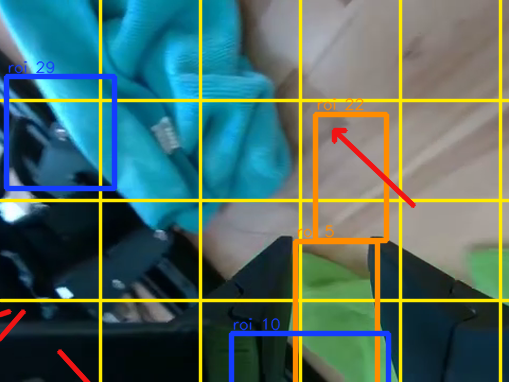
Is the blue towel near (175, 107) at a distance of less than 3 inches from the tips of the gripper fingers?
No
